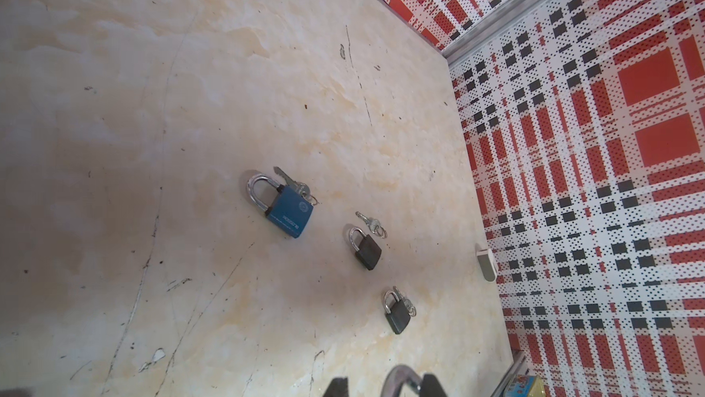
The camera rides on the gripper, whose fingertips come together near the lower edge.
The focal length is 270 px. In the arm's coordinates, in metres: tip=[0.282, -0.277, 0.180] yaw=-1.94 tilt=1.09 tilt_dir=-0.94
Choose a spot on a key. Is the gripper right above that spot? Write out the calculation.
Key: pixel (292, 183)
Spot straight below the gripper: (215, 373)
Offset right in the image ≈ 0.036 m
Offset up in the image ≈ 0.166 m
Image right, in the arm's axes = (cos(yaw), sin(yaw)) = (cos(-1.94), sin(-1.94)) = (-0.361, -0.933)
Image up, in the arm's axes = (-sin(yaw), cos(yaw)) = (0.933, -0.361)
Move = offset right × image right + offset up × image up = 0.036 × (-0.361, -0.933) + 0.166 × (0.933, -0.361) = (0.142, -0.094) m
New position = tip + move = (0.282, -0.277) + (0.142, -0.094) = (0.424, -0.371) m
Distance to move = √(0.142² + (-0.094)²) = 0.170 m
Lined up (within 0.02 m)? 0.170 ≥ 0.02, so no
